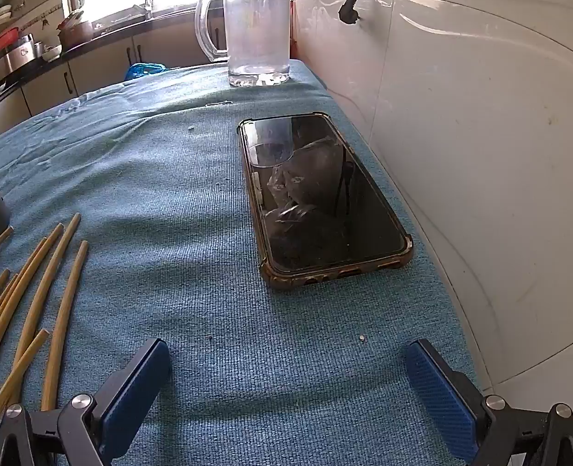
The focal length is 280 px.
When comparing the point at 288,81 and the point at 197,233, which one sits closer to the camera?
the point at 197,233

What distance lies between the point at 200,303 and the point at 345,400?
7.6 centimetres

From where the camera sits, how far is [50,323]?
0.109 metres

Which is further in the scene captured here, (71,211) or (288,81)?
(288,81)

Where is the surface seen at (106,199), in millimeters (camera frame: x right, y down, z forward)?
(-128, -27, 172)

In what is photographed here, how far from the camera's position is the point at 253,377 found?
0.100 meters

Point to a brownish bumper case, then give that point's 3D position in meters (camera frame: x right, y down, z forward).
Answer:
(340, 273), at (0.025, 0.018, 0.127)

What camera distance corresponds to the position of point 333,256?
132mm

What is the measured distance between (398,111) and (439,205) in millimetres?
160

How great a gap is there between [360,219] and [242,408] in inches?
4.24

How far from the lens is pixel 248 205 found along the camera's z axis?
0.166m

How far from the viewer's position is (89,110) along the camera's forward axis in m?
0.306

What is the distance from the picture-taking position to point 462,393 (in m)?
0.065

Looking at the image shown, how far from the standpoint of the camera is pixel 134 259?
139mm

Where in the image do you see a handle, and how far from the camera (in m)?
(201, 23), 0.285 m

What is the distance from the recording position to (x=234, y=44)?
0.282 meters

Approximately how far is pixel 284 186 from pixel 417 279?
0.091 m

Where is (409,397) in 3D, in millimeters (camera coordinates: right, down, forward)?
(50, 65, 93)
